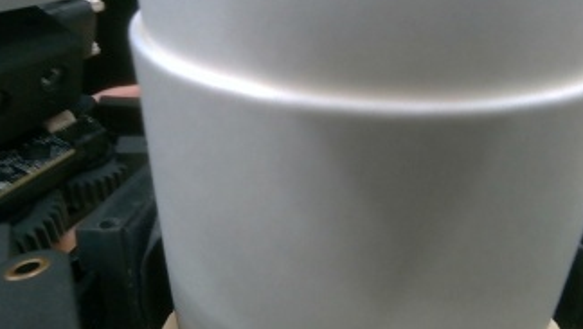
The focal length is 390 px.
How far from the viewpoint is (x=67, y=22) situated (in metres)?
0.12

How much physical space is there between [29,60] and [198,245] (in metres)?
0.09

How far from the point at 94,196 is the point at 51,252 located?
0.07 metres

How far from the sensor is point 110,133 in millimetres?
153

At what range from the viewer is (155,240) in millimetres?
72

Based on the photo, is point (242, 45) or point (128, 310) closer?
point (242, 45)

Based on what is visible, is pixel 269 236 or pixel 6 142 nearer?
pixel 269 236

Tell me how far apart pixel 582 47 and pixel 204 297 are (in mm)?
57

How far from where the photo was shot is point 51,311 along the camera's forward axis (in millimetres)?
56

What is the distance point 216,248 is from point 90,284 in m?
0.03

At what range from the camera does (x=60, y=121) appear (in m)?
0.12

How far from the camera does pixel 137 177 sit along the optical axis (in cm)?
8.1

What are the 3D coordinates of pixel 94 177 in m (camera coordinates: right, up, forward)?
(-0.063, -0.004, 0.129)

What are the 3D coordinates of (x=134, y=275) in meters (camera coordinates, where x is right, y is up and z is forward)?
(-0.027, -0.019, 0.069)

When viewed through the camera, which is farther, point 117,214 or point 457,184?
point 117,214

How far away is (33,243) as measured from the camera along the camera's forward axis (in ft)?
0.37

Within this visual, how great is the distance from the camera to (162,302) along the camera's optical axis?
7.6cm

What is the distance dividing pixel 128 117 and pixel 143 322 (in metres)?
0.10

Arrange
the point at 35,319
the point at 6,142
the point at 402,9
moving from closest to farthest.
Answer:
the point at 402,9 → the point at 35,319 → the point at 6,142

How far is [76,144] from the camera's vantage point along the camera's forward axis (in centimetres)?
12.5

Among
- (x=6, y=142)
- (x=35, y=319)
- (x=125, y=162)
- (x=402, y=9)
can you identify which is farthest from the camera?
(x=125, y=162)

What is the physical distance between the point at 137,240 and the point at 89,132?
0.08 meters

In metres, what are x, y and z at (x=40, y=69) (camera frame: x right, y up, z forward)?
(-0.069, 0.026, 0.108)
